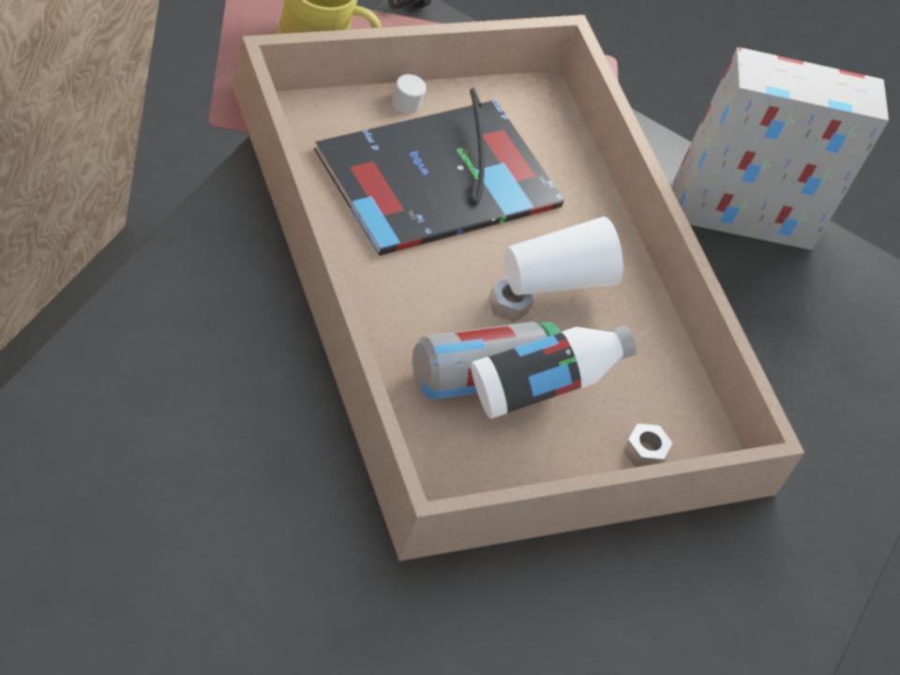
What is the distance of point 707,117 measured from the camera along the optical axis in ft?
6.587

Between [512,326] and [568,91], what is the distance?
0.417 metres

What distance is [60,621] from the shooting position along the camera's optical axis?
160.1 centimetres

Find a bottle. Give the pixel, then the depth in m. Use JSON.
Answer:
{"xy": [548, 367], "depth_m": 1.759}

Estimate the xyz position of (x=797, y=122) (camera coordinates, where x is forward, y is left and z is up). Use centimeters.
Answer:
(193.8, -35.7, 22.1)

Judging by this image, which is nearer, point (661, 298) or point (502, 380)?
point (502, 380)

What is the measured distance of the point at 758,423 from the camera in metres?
1.850

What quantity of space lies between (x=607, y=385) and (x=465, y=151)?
319mm

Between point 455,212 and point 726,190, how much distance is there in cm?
29.6

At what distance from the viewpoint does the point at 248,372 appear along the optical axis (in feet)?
5.926

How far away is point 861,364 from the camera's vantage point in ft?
6.560

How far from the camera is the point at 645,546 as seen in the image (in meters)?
1.790

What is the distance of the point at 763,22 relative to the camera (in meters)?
3.432

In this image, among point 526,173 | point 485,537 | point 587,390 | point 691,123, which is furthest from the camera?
point 691,123

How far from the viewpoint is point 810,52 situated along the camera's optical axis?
11.195 feet

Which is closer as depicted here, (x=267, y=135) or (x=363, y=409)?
(x=363, y=409)

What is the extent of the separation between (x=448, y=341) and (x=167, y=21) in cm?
145.3

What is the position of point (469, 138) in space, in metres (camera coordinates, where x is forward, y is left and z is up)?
(2.047, -0.021, 0.216)
